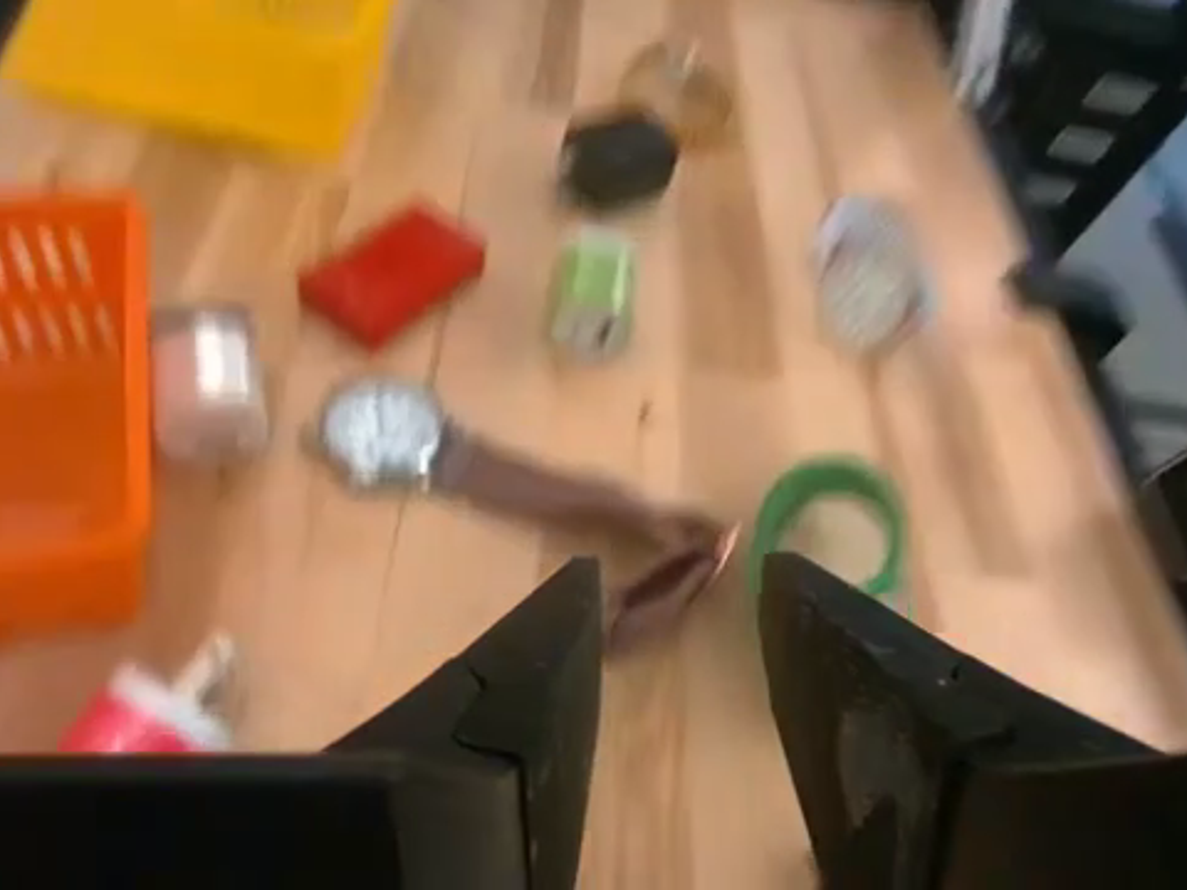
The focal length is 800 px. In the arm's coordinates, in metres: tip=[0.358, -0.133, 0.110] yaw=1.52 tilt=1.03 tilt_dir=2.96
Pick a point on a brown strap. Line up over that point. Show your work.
Brown strap: at (384, 433)
Going straight down, the gripper lands at: (556, 819)
Offset right in the picture ≈ -0.062 m
Offset up in the picture ≈ 0.108 m
Picture right, in the arm's axes = (cos(yaw), sin(yaw)) = (cos(1.52), sin(1.52)) = (0.051, 0.999)
Picture up, in the arm's axes = (-sin(yaw), cos(yaw)) = (-0.999, 0.051)
Move = offset right × picture right + offset up × picture up = -0.062 × (0.051, 0.999) + 0.108 × (-0.999, 0.051) = (-0.111, -0.056) m
Target = tip + move = (0.358, -0.133) + (-0.111, -0.056) = (0.247, -0.189) m
Distance to move = √((-0.111)² + (-0.056)²) = 0.124 m
Already lined up (within 0.02 m)? 0.124 ≥ 0.02, so no
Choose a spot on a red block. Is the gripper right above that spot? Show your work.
Red block: at (396, 268)
Going straight down, the gripper lands at: (556, 819)
Offset right in the picture ≈ -0.068 m
Offset up in the picture ≈ 0.173 m
Picture right, in the arm's axes = (cos(yaw), sin(yaw)) = (cos(1.52), sin(1.52)) = (0.051, 0.999)
Picture up, in the arm's axes = (-sin(yaw), cos(yaw)) = (-0.999, 0.051)
Move = offset right × picture right + offset up × picture up = -0.068 × (0.051, 0.999) + 0.173 × (-0.999, 0.051) = (-0.176, -0.059) m
Target = tip + move = (0.358, -0.133) + (-0.176, -0.059) = (0.182, -0.192) m
Distance to move = √((-0.176)² + (-0.059)²) = 0.186 m
Lined up (within 0.02 m)? 0.186 ≥ 0.02, so no
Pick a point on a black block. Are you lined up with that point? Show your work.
Black block: at (619, 156)
Going straight down, the gripper lands at: (556, 819)
Offset right in the picture ≈ 0.009 m
Offset up in the picture ≈ 0.242 m
Picture right, in the arm's axes = (cos(yaw), sin(yaw)) = (cos(1.52), sin(1.52)) = (0.051, 0.999)
Picture up, in the arm's axes = (-sin(yaw), cos(yaw)) = (-0.999, 0.051)
Move = offset right × picture right + offset up × picture up = 0.009 × (0.051, 0.999) + 0.242 × (-0.999, 0.051) = (-0.241, 0.021) m
Target = tip + move = (0.358, -0.133) + (-0.241, 0.021) = (0.117, -0.112) m
Distance to move = √((-0.241)² + 0.021²) = 0.242 m
Lined up (within 0.02 m)? 0.242 ≥ 0.02, so no
